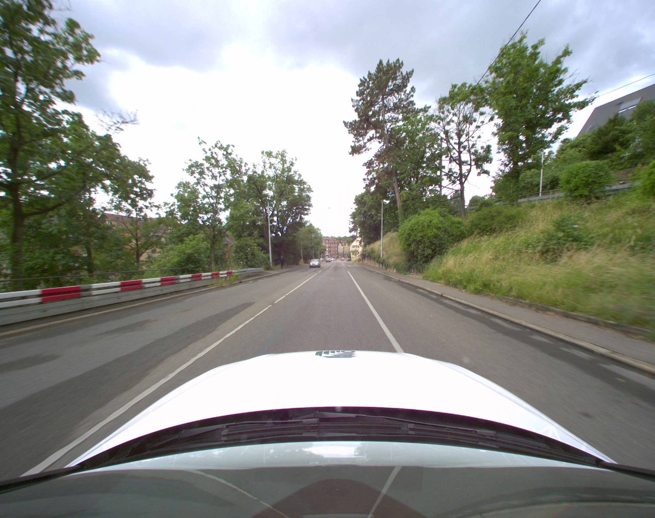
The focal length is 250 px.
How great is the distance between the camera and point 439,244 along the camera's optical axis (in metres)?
18.7

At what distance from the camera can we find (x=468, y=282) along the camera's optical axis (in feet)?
34.6

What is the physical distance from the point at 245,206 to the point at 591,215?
1049 inches

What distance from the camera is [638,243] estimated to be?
31.2 ft

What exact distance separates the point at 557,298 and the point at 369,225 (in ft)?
169

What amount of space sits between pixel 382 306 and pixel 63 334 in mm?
7529

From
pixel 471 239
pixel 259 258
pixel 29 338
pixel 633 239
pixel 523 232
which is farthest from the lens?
pixel 259 258

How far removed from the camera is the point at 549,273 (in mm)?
7439

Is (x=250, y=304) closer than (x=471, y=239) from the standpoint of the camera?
Yes

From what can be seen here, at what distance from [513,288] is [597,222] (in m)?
7.95

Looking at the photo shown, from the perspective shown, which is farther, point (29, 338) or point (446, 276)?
point (446, 276)

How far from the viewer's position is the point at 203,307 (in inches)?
311

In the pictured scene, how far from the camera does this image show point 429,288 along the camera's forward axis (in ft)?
38.0

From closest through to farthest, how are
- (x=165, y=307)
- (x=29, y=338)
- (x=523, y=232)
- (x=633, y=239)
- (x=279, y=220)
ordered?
(x=29, y=338), (x=165, y=307), (x=633, y=239), (x=523, y=232), (x=279, y=220)

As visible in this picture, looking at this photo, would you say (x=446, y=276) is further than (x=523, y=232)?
No

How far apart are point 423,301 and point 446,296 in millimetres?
1874

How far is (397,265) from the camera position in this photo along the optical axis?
23953 millimetres

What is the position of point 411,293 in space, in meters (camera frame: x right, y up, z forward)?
(3.37, -1.51, 10.40)

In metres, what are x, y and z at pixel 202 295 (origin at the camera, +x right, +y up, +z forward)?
(-5.58, -1.63, 10.59)

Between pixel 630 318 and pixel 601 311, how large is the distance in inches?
24.7

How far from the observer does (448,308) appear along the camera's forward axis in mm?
7365

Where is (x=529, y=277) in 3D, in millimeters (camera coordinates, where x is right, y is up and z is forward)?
(6357, -627, 7896)

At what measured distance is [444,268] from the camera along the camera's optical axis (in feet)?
42.6
